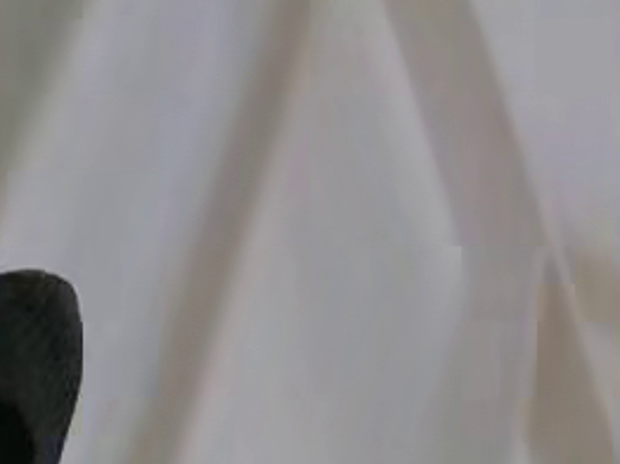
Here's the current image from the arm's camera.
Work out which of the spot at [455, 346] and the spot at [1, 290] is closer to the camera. spot at [1, 290]
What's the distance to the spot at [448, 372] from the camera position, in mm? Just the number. 191
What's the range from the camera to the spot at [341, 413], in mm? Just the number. 184
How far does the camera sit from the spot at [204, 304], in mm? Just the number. 189
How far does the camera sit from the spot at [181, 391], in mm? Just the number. 183
